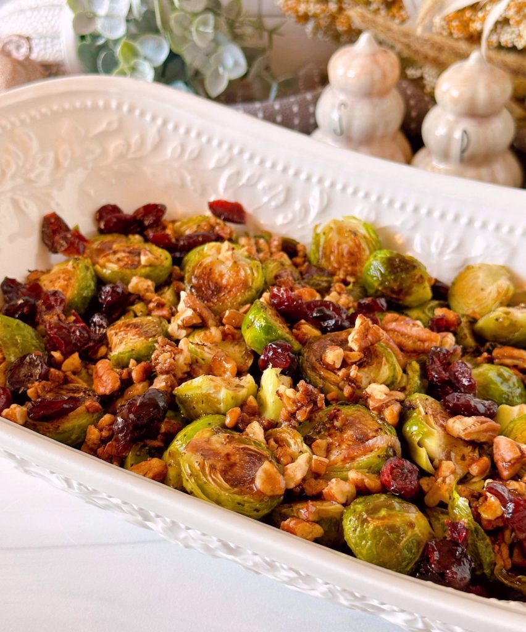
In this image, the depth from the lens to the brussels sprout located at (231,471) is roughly 31.5 centimeters.
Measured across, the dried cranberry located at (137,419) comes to 1.3 centimeters.
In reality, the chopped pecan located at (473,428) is 0.8 centimeters wide.
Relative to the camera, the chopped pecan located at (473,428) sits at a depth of 33.4 centimeters.
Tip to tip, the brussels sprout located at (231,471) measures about 3.5 centimeters.
